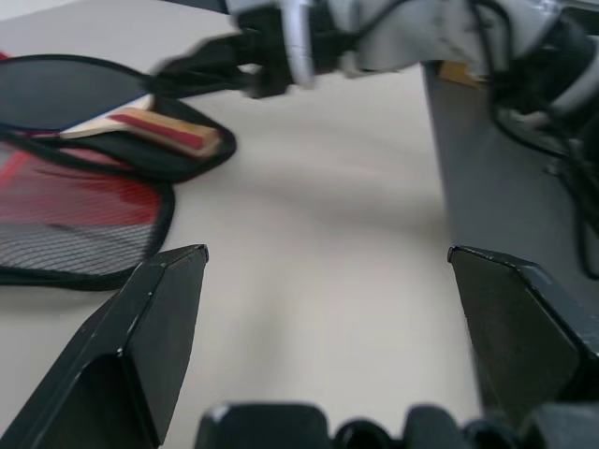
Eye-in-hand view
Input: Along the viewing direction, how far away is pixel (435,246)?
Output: 0.281 m
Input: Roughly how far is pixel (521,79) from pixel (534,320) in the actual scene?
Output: 0.228 m
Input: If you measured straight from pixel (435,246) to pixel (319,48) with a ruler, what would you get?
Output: 0.167 m
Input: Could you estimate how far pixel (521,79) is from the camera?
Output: 0.238 m
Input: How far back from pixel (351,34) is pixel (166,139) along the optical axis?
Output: 0.066 m
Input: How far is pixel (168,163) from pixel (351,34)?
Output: 0.173 m
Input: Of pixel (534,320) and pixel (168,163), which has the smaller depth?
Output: Pixel (534,320)
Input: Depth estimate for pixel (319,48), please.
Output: 0.254 m
